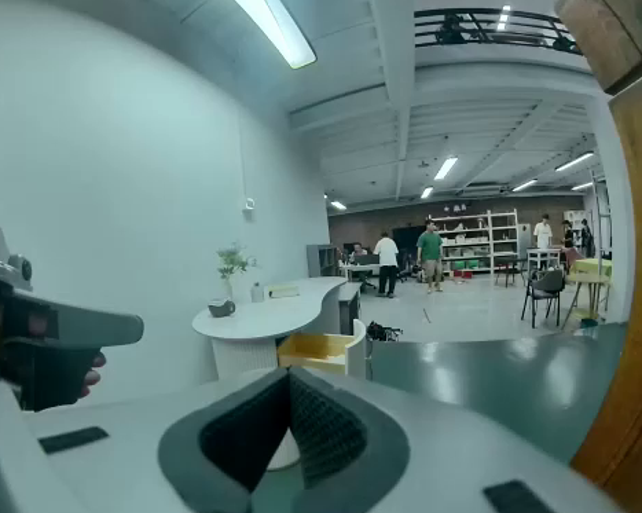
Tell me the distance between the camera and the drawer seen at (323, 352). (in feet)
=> approximately 2.8 ft
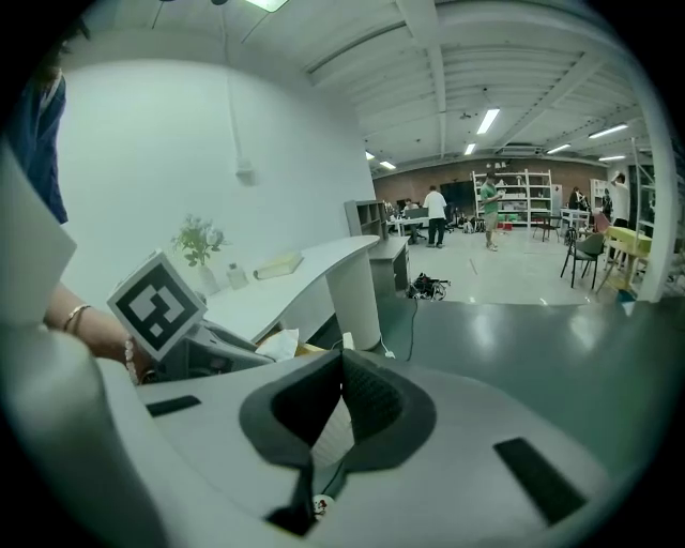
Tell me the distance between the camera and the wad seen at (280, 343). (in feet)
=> approximately 0.7 ft
